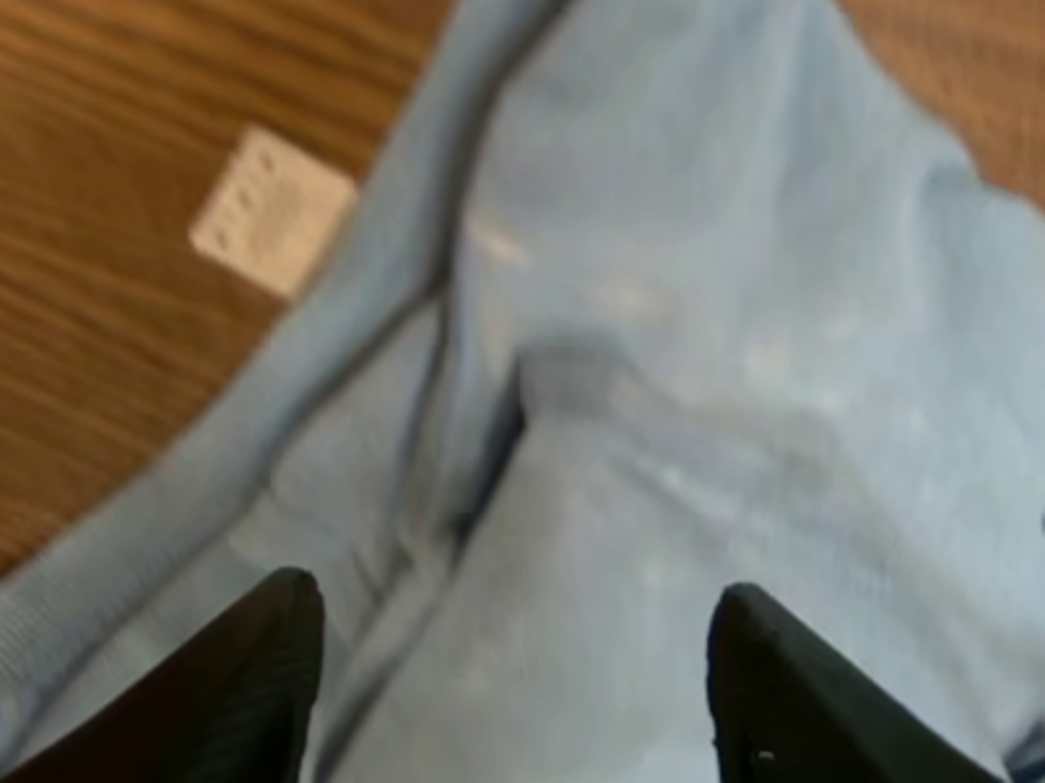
How wide does the hand have to open to take the small tag at (279, 201)? Report lengths in cm. Answer: 2.5 centimeters.
Please estimate how far the small tag at (279, 201) lies from the cloth at (690, 352). Report lengths in cm. Answer: 8.6 centimeters.
